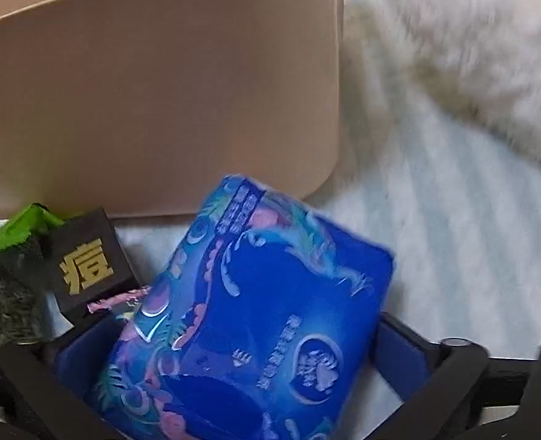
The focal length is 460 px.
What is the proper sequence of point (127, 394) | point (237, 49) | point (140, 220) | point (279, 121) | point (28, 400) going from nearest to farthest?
point (28, 400)
point (127, 394)
point (237, 49)
point (279, 121)
point (140, 220)

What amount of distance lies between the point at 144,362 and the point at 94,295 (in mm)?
51

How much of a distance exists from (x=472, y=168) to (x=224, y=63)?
0.132 m

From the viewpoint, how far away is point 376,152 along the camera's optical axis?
219mm

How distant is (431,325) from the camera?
0.163 metres

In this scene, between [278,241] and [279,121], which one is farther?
[279,121]

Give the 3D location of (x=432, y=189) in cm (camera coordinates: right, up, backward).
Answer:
(7.4, 1.4, -20.2)

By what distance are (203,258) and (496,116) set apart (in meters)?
0.157

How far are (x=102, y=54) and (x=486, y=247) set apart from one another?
6.46 inches

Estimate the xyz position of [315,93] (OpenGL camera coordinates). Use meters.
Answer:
(0.016, 0.046, -0.162)

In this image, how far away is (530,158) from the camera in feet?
0.671

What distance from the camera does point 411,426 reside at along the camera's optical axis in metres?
0.066

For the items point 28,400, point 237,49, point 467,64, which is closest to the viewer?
point 28,400

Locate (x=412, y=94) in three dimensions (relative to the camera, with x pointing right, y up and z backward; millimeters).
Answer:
(80, 69, -242)

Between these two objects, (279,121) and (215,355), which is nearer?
(215,355)

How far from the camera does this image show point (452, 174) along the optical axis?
204mm

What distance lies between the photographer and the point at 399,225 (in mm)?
192

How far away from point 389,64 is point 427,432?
0.792ft

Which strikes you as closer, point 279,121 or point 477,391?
point 477,391

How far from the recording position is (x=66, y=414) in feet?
0.214

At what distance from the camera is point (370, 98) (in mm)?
245

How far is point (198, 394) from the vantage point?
116 mm

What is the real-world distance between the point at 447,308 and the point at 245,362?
0.086m
